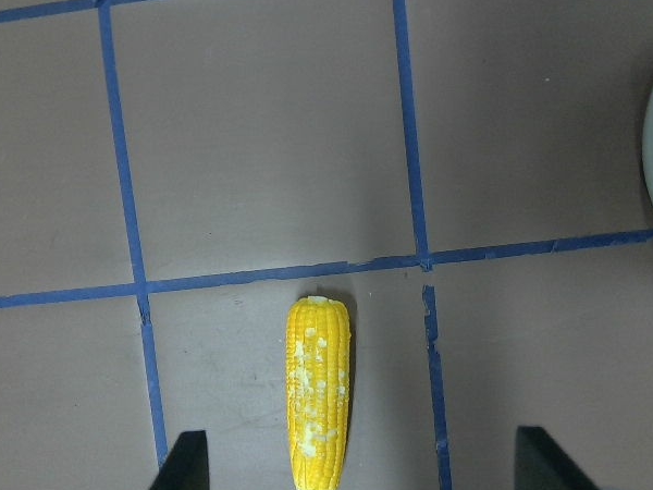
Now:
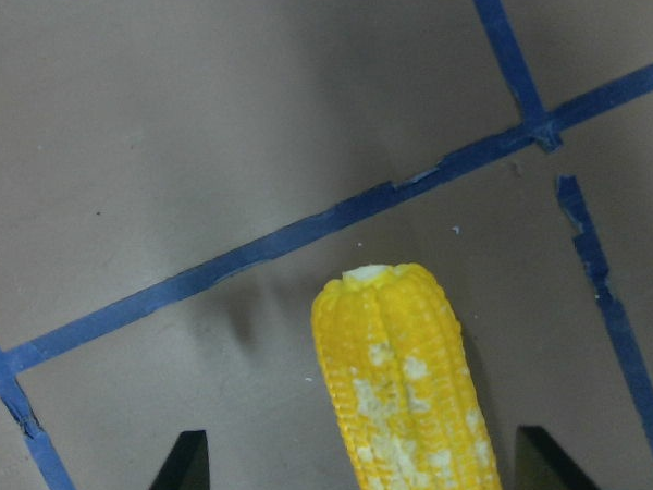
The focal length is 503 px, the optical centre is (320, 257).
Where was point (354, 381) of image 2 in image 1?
[296, 341]
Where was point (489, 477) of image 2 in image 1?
[341, 403]
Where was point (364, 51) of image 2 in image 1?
[352, 200]
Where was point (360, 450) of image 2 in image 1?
[290, 373]
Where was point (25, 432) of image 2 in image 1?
[142, 322]
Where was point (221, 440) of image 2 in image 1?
[230, 355]
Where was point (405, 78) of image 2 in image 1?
[367, 218]
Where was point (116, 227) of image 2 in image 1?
[217, 242]
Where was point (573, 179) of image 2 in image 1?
[432, 288]
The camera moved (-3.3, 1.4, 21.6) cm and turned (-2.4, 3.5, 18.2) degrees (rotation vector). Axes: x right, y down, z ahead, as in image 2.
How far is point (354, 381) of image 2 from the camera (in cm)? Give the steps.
Match in image 1: (296, 341)
Lens distortion: small
Without the rotation = (296, 341) rotated by (2.4, -3.5, -18.2) degrees = (290, 328)
Parallax in x = 290 - 354 = -64 px
Pixels from centre = 290 - 320 = -30 px
Depth = (focal length × move right - pixels from centre × move ahead) / parallax = (503 × (-3.3) - (-30) × 21.6) / (-64) = (-1659.9 - (-648)) / (-64) = -1011.9 / (-64) = 15.8 cm
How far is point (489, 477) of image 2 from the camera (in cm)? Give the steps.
Match in image 1: (341, 403)
Lens distortion: small
Without the rotation = (341, 403) rotated by (2.4, -3.5, -18.2) degrees = (351, 372)
Parallax in x = 351 - 489 = -138 px
Pixels from centre = 351 - 320 = 31 px
Depth = (focal length × move right - pixels from centre × move ahead) / parallax = (503 × (-3.3) - 31 × 21.6) / (-138) = (-1659.9 - 669.6) / (-138) = -2329.5 / (-138) = 16.9 cm
